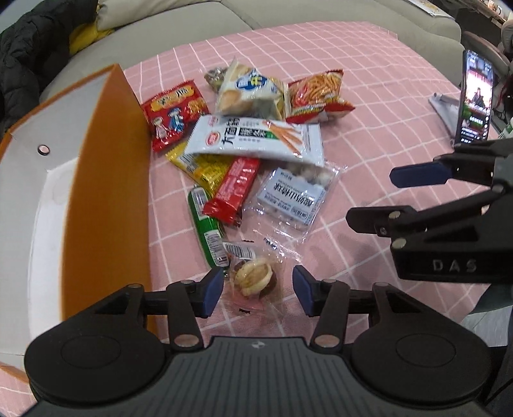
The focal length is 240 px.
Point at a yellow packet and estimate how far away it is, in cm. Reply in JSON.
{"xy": [207, 170], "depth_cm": 24.0}
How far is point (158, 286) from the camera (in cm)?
20.5
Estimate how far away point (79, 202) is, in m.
0.12
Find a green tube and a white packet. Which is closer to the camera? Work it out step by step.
Green tube: pixel (209, 229), depth ≈ 20.6 cm
White packet: pixel (221, 135), depth ≈ 23.4 cm
Comparison: 20.6 < 23.4
Closer to the camera: green tube
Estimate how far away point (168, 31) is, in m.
0.47
